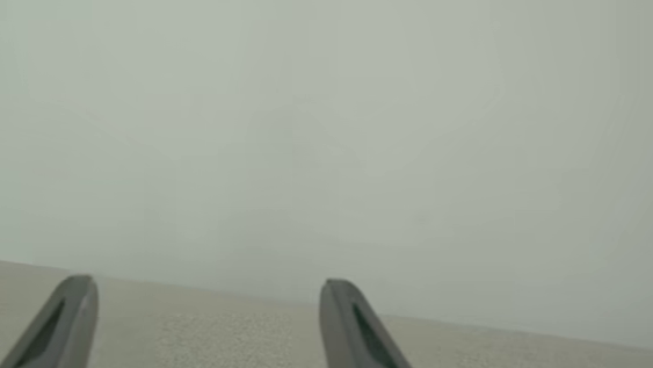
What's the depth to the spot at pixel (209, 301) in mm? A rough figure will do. about 412 mm
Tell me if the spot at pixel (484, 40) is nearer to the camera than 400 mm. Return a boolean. false
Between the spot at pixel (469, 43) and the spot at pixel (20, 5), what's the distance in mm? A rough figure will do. about 526 mm
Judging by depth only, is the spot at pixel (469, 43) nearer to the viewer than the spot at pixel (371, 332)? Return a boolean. false
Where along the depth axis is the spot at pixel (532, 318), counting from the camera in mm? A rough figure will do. about 662 mm
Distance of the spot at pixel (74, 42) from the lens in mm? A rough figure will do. about 668 mm
